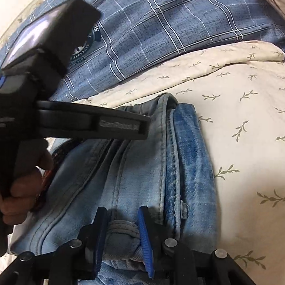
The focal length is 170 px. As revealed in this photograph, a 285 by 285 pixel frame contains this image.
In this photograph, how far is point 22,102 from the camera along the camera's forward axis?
6.2 centimetres

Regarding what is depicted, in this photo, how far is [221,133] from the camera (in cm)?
16.1

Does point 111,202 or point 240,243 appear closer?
point 240,243

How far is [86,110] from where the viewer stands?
88 mm

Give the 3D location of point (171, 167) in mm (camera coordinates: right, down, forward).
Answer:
(23, 19, 128)

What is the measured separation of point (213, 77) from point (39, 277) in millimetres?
303

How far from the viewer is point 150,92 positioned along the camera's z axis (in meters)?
0.302

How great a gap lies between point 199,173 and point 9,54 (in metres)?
0.170

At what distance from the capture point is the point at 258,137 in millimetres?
130

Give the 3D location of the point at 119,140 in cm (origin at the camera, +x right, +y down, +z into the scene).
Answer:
(-2.2, -0.2, 16.5)

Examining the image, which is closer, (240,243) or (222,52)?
(240,243)

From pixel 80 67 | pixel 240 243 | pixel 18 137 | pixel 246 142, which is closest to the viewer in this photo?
pixel 18 137

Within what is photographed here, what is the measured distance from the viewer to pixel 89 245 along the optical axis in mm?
68

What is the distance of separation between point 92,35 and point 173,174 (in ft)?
1.394

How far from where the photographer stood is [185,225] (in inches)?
4.04

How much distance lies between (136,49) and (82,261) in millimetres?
410

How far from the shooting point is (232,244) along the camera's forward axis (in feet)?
0.294

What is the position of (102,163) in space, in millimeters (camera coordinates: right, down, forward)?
(-38, 20, 151)

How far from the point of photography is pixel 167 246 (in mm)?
69

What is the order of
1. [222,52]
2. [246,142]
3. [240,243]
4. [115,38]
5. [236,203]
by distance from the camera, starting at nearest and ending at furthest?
[240,243], [236,203], [246,142], [222,52], [115,38]

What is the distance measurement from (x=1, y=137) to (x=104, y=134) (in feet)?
0.204

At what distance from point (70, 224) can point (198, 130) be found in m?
0.142

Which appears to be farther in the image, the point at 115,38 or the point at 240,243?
the point at 115,38
